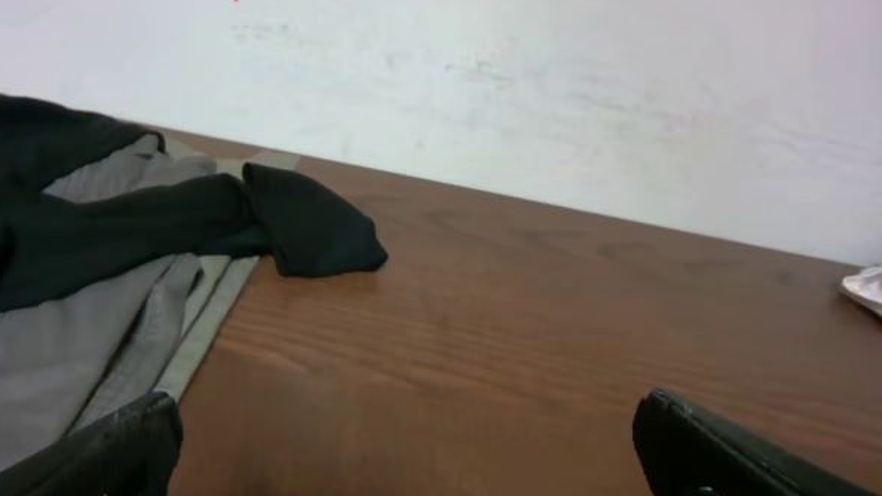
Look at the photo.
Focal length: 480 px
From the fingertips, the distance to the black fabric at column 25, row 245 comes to 0.31 metres.
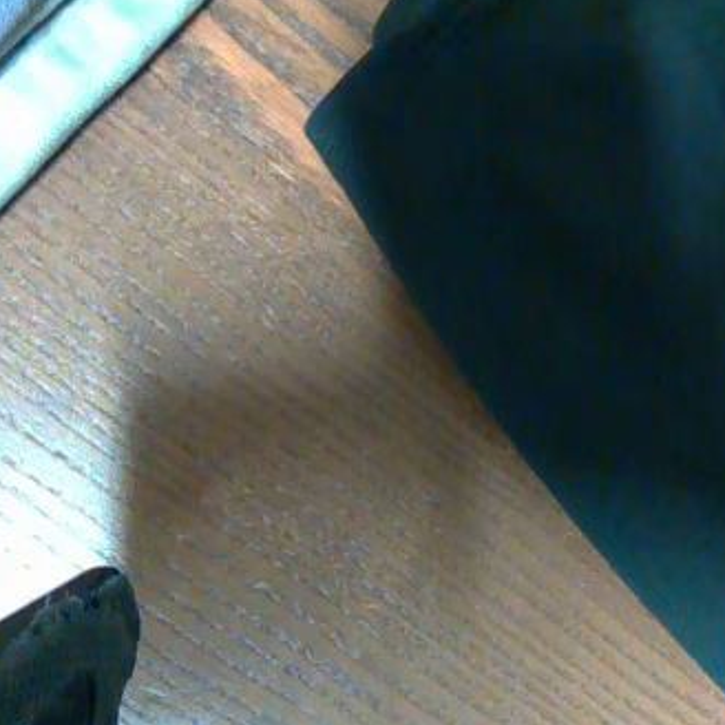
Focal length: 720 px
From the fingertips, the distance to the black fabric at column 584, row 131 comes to 0.12 metres.
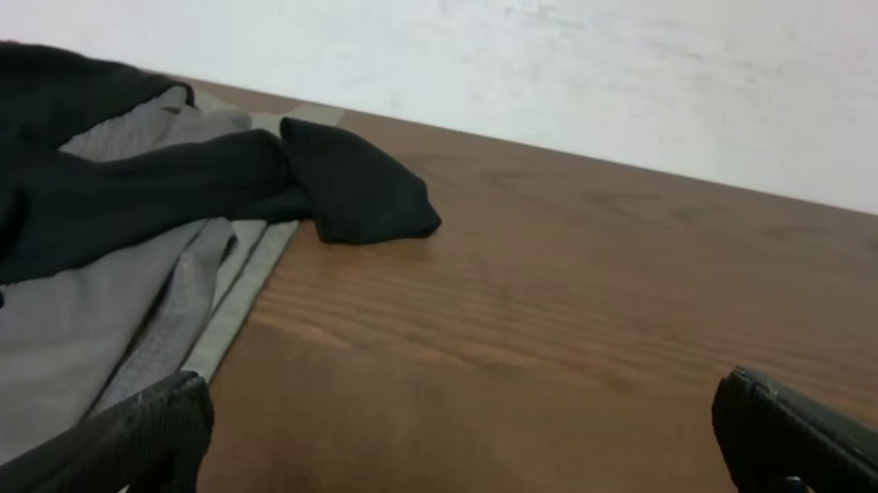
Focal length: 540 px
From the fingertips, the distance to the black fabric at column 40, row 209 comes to 0.31 metres.
